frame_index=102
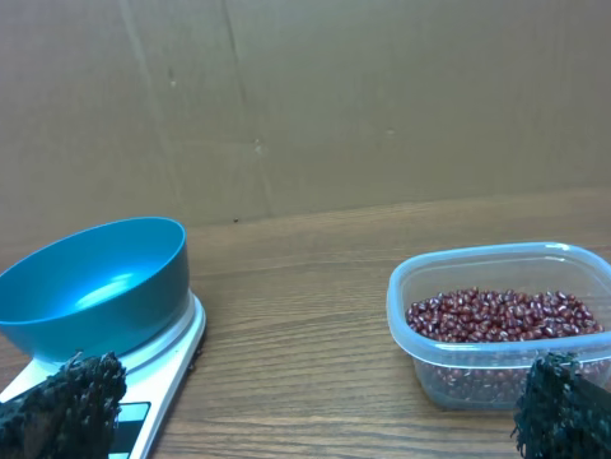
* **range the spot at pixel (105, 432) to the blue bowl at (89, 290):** 389 mm
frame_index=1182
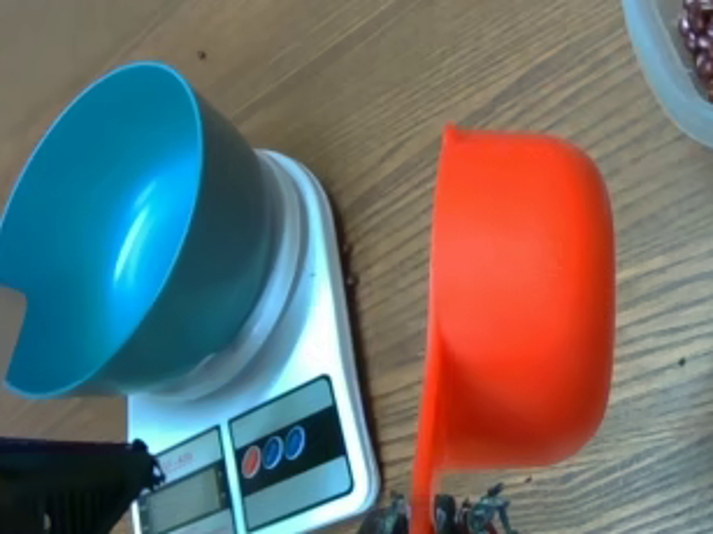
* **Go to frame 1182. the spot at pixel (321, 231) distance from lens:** 383 mm
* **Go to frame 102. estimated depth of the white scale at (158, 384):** 335 mm
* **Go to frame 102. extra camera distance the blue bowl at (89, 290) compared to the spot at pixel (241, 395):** 97 mm
